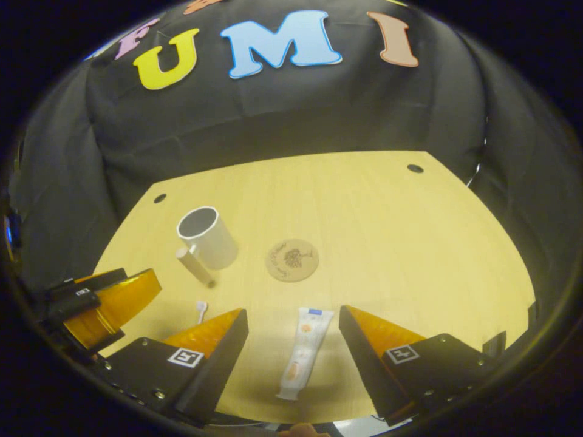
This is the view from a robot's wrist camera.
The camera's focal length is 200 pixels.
Question: What's the distance from my viewpoint to the coaster @ [293, 260]?
Answer: Around 34.2 cm

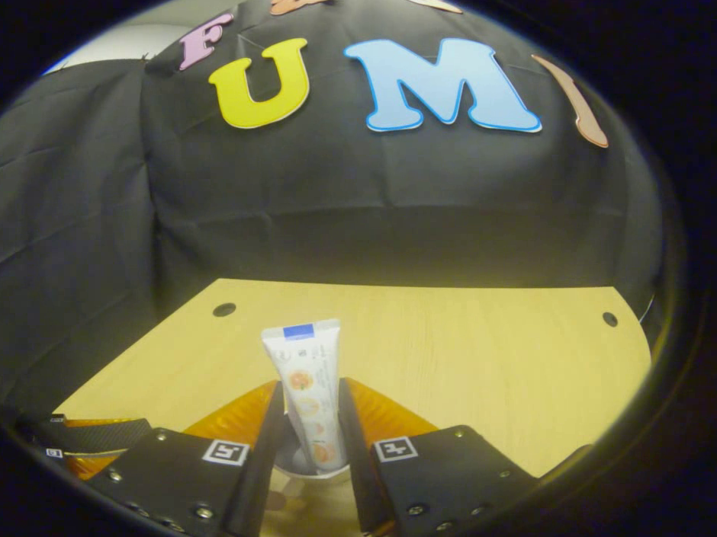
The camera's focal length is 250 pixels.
Question: What's the distance from my viewpoint to the toothpaste @ [308, 391]?
Answer: Around 11.2 cm

